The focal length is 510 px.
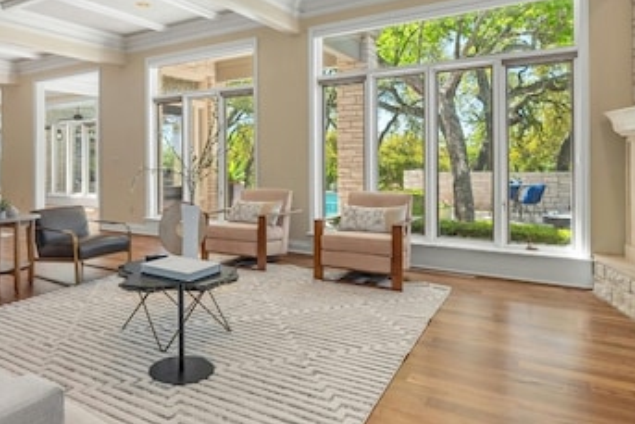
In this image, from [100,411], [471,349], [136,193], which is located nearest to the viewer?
[100,411]

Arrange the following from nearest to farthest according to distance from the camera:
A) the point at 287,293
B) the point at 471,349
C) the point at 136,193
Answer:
the point at 471,349, the point at 287,293, the point at 136,193

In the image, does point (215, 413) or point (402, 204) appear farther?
point (402, 204)

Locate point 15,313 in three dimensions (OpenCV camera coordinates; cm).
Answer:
(-226, 77, 354)

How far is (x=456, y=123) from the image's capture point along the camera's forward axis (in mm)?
5597

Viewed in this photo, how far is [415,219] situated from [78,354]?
3905 mm

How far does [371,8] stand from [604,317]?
3594 millimetres

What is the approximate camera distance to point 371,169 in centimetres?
597

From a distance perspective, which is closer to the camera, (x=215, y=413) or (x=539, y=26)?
(x=215, y=413)

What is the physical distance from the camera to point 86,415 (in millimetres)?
1450

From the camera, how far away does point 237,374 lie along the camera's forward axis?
2826 millimetres

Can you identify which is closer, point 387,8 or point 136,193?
point 387,8

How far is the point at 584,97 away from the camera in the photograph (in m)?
4.98

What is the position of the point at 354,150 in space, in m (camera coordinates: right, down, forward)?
(0.39, -0.74, 6.09)

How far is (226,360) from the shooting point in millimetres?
3005

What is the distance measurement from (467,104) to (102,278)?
4.09m

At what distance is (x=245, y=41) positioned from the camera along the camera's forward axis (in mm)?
6334

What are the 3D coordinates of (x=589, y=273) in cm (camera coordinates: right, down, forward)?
(232, 49, 510)

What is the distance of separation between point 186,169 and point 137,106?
127cm

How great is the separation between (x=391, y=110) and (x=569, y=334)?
2.93 meters

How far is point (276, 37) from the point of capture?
6153 millimetres

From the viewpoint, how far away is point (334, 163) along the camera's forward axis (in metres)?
6.21

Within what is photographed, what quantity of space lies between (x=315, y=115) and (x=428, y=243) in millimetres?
1902
